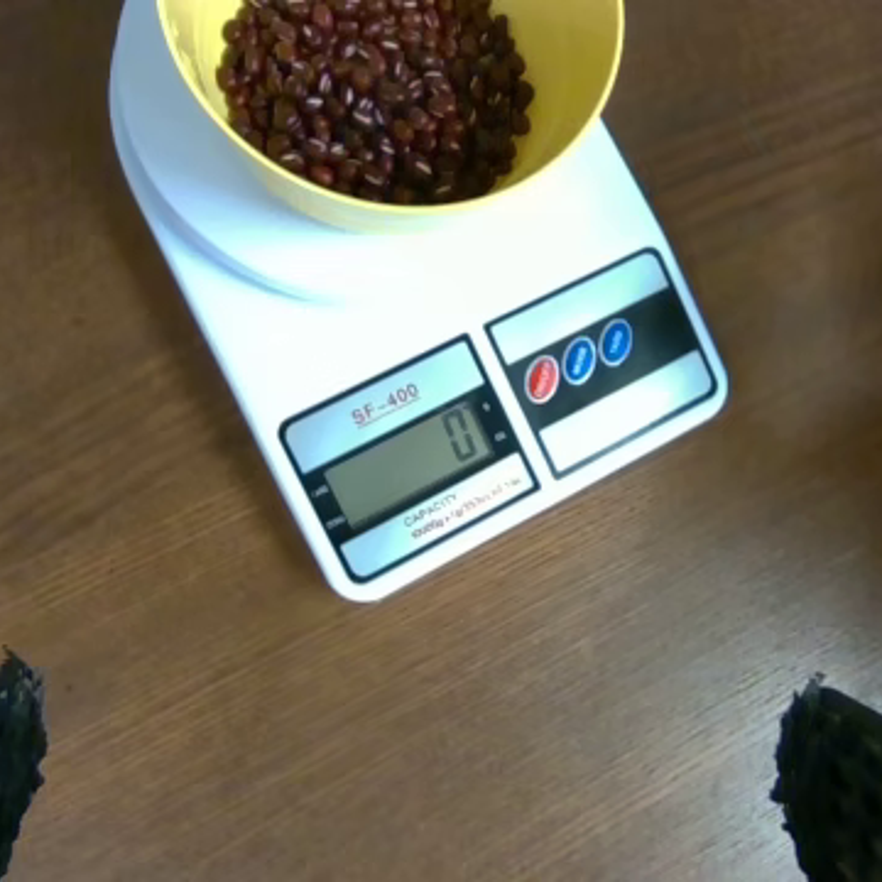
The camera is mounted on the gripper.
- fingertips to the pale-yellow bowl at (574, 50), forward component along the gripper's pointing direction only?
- approximately 182 millimetres
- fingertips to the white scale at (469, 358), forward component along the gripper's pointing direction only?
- approximately 170 millimetres
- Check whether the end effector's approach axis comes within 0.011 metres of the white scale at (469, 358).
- no
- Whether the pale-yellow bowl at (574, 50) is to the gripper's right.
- yes
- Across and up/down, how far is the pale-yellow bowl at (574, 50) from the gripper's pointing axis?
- right 43 millimetres and up 73 millimetres
